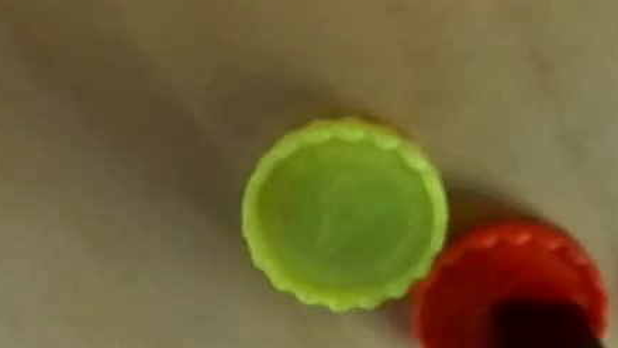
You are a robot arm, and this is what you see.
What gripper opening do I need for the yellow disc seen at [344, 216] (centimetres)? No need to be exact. 3 cm
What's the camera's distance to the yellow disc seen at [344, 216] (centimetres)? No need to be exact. 16 cm
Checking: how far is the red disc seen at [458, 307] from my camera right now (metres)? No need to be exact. 0.17 m
